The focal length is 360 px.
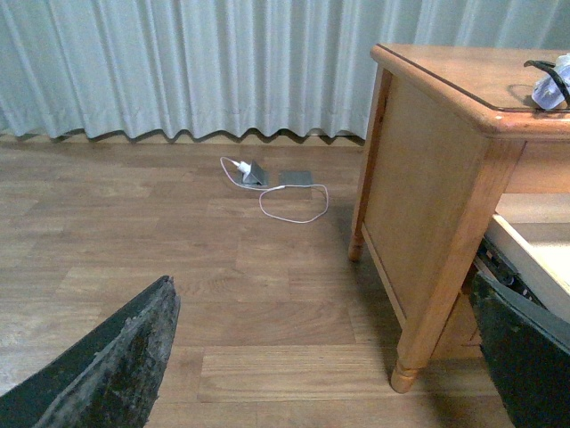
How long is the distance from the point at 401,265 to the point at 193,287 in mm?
493

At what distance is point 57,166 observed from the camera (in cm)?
135.1

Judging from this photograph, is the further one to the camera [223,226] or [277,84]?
[277,84]

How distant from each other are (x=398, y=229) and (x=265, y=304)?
14.18 inches

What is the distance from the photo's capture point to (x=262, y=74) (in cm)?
146.9

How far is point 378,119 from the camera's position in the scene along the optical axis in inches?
27.81

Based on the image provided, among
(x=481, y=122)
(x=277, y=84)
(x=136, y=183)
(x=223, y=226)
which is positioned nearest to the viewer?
(x=481, y=122)

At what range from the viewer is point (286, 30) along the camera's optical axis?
54.17 inches

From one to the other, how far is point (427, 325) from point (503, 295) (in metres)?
0.48

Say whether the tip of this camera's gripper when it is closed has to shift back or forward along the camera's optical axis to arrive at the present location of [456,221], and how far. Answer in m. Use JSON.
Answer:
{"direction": "forward", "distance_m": 0.315}

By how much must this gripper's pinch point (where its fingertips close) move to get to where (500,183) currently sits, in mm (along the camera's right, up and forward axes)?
(222, 60, 276)

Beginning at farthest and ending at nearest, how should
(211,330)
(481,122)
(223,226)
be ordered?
(223,226)
(211,330)
(481,122)

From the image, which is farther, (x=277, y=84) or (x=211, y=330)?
(x=277, y=84)

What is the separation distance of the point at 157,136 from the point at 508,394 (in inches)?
66.47

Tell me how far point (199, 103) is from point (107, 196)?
1.890 feet

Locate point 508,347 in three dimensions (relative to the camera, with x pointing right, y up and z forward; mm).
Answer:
(52, -30, 82)

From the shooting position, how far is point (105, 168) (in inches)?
53.00

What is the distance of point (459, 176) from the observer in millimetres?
406

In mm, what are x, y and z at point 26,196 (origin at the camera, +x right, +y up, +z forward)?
(-852, 75, 1159)

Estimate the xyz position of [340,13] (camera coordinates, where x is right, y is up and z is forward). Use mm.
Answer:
(215, 792, 1361)

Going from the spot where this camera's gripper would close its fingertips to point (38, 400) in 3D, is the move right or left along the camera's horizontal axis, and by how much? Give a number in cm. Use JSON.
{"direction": "left", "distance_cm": 5.1}

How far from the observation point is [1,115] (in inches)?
57.18

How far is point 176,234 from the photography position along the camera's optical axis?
102.0 centimetres

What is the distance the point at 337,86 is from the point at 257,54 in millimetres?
356

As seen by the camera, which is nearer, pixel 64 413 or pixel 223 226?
pixel 64 413

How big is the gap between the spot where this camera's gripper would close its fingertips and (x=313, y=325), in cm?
70.6

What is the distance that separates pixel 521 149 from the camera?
0.35 metres
